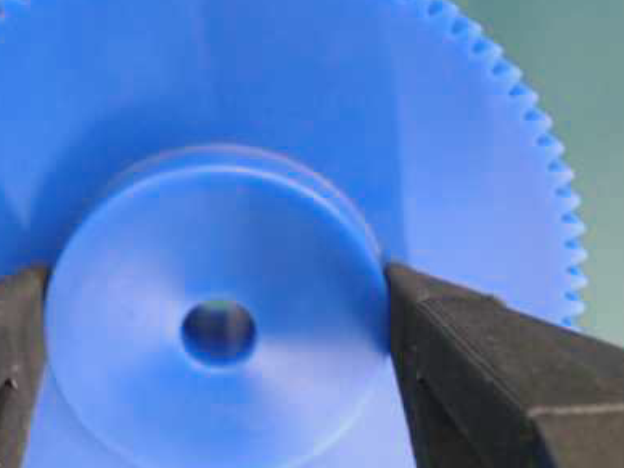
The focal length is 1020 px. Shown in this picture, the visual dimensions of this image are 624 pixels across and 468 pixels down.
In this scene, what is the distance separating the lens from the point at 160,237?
0.15 metres

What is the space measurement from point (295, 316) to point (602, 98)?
18.8 cm

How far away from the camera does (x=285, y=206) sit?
0.489 feet

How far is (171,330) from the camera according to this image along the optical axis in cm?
15.5

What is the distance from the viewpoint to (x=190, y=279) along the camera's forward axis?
6.01 inches

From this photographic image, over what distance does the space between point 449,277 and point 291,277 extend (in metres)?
0.03

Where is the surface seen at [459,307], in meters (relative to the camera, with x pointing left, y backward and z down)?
(-0.019, -0.136, 0.010)

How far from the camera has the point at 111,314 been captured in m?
0.15

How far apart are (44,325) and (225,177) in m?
0.04

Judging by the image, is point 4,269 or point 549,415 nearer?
point 549,415

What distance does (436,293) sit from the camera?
0.14 meters

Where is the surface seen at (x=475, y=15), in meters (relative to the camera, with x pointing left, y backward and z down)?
(-0.048, -0.306, -0.065)

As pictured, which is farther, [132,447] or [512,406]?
[132,447]

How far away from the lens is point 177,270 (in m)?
0.15

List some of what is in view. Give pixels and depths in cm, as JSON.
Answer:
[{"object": "large gear", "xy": [214, 185], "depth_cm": 14.7}]

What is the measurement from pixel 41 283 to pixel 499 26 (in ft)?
0.63

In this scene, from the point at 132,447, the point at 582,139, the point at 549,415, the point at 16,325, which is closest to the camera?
the point at 549,415

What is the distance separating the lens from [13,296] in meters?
0.14
